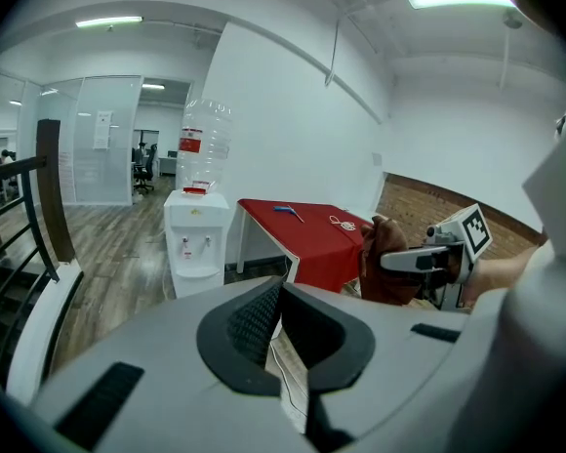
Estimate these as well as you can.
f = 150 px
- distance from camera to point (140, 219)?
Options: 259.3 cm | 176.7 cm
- 176.7 cm
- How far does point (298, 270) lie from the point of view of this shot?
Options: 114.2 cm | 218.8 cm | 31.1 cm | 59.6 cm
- 59.6 cm
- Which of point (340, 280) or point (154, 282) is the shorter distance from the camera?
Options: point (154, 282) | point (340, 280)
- point (340, 280)
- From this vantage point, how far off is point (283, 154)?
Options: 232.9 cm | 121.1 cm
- 121.1 cm
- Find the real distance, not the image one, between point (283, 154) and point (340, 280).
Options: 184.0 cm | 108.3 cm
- 108.3 cm
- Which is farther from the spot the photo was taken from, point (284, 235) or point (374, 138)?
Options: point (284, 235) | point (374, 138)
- point (374, 138)
